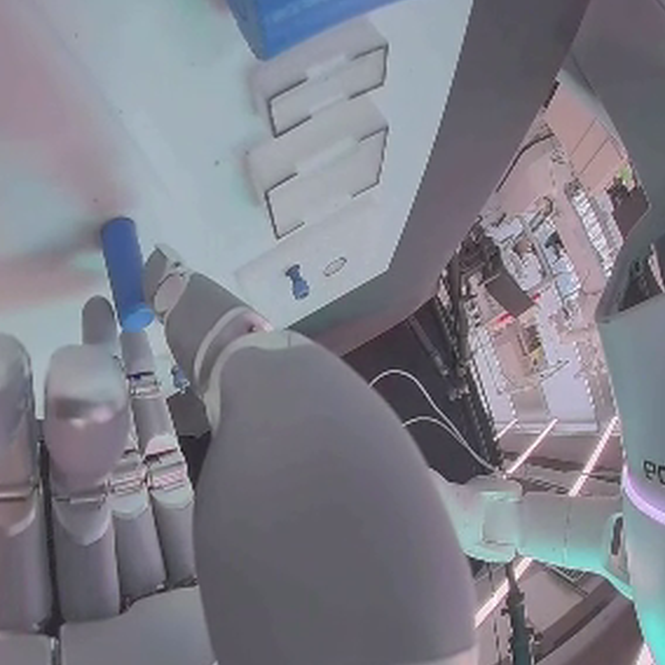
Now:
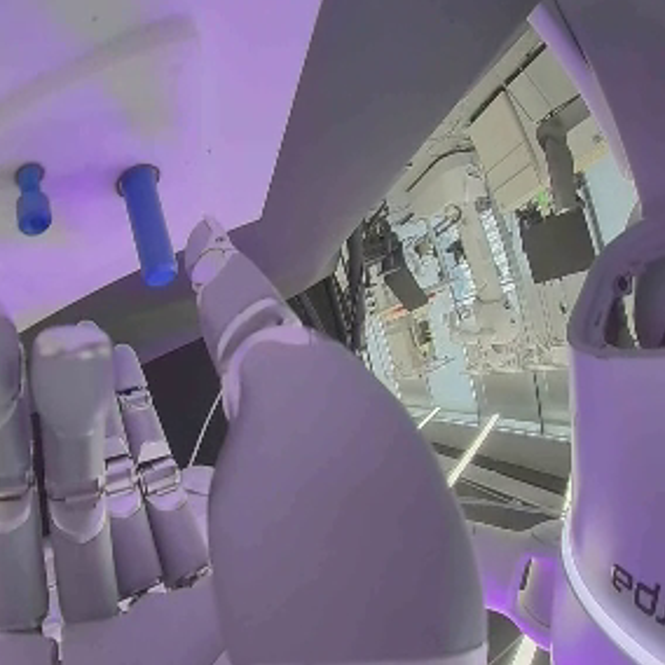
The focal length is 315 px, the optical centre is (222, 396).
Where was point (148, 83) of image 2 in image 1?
[348, 222]
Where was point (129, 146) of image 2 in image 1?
[333, 250]
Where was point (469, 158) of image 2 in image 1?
[550, 144]
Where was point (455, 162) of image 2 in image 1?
[537, 152]
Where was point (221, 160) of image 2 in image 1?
[371, 245]
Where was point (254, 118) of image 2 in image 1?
[389, 222]
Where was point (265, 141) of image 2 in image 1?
[393, 230]
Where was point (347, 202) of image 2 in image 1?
[443, 244]
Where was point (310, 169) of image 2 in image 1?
[417, 235]
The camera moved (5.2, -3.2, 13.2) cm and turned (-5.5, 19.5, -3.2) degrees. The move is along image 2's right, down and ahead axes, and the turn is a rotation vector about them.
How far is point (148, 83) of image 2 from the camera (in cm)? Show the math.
Same point in image 1: (348, 222)
Lens distortion: too large to triangulate
Depth ≈ 9.1 cm
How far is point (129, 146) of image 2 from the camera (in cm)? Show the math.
Same point in image 1: (333, 250)
Lens distortion: too large to triangulate
Depth ≈ 11.4 cm
